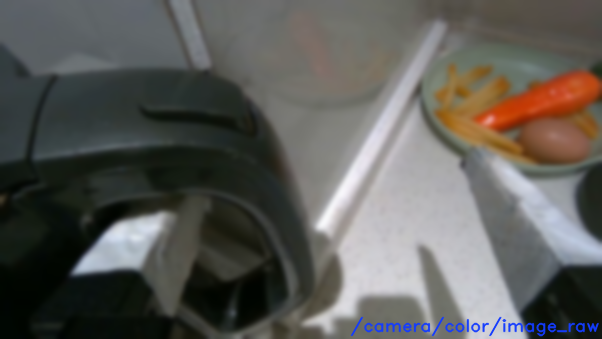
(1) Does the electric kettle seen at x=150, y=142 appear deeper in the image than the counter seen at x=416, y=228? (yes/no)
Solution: No
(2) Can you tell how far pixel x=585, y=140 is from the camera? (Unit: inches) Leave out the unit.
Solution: 11.9
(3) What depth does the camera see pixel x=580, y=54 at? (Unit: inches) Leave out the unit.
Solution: 15.1
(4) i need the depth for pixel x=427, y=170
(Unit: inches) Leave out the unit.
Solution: 13.2
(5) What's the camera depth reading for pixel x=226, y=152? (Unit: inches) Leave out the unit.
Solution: 3.1
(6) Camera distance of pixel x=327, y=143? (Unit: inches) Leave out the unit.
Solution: 8.8
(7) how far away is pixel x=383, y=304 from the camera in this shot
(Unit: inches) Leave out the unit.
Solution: 10.2
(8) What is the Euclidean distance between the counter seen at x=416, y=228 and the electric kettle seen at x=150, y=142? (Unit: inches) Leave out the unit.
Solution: 10.6
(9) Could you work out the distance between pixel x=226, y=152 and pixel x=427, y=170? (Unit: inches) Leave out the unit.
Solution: 11.6
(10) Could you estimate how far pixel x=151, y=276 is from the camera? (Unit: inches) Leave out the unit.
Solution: 3.1
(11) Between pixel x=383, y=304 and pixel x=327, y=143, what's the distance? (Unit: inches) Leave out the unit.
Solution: 5.3
